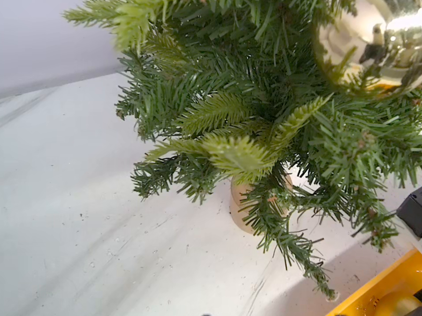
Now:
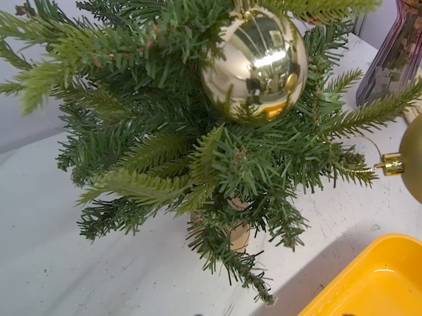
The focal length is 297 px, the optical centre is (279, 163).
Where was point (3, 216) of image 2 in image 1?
[43, 153]
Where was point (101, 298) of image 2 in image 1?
[134, 252]
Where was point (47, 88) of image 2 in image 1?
[145, 19]
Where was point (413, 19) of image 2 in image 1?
out of view
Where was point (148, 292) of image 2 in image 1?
[180, 253]
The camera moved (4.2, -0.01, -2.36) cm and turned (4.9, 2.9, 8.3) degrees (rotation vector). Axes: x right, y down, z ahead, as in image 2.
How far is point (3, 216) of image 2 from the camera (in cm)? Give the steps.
In image 1: (43, 153)
Lens distortion: small
Corrected for the turn = (43, 153) rotated by (-4.9, -2.9, -8.3) degrees = (19, 215)
Disparity in x = 19 - 3 = 16 px
Pixels from centre = 19 - 279 = -260 px
Depth = (focal length · move right - pixels from centre · move ahead) / disparity = (297 · 4.2 - (-260) · (-2.36)) / 16 = (1247.4 - 613.6) / 16 = 633.8 / 16 = 39.6 cm
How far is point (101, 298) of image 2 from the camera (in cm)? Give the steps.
In image 1: (134, 252)
Lens distortion: small, but non-square pixels can throw off triangulation
Estimated depth ≈ 34.6 cm
